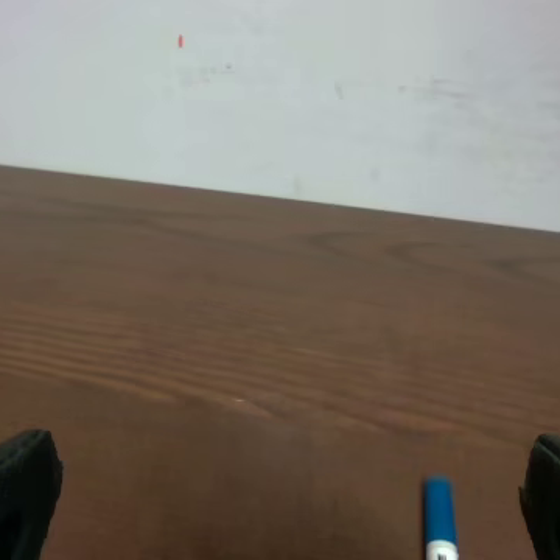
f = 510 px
Query: Stitching this image onto the right end of a panorama, would the blue marker at [437, 503] sit nearer the stitch line than the far edge?
Result: No
Query: Annotating this image, I draw a line starting at the blue marker at [437, 503] and ending at the gripper. Does it head right or left?
Result: Left
